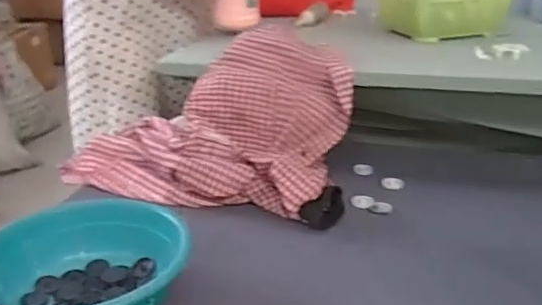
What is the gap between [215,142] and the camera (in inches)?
38.68

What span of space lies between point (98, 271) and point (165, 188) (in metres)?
0.238

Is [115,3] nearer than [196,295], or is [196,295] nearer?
[196,295]

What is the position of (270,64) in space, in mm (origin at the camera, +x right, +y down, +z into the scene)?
(-2, -149, 1020)

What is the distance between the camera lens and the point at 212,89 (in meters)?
1.015

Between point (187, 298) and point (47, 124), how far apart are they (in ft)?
6.991

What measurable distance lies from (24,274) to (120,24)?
69.2 centimetres

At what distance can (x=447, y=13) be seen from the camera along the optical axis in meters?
1.207

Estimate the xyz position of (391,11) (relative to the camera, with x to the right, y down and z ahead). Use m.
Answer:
(0.248, -0.289, 1.243)

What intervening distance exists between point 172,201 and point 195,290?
0.870 feet

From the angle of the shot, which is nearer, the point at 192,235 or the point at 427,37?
the point at 192,235

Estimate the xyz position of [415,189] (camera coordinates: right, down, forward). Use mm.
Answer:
(246, 64, 1007)

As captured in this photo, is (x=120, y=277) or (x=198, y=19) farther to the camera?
(x=198, y=19)

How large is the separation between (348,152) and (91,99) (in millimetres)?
601

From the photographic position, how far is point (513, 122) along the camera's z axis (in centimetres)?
105.5

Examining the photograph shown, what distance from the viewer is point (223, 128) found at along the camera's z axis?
0.999m

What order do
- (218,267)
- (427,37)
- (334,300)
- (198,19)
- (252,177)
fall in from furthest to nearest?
(198,19)
(427,37)
(252,177)
(218,267)
(334,300)

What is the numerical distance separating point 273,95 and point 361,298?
421 millimetres

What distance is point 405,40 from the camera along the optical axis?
122.8 centimetres

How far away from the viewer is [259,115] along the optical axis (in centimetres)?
100.6

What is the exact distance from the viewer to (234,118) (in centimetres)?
100.6

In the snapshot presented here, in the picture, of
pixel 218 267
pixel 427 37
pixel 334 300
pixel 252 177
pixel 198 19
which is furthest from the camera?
pixel 198 19

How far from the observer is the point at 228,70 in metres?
1.026
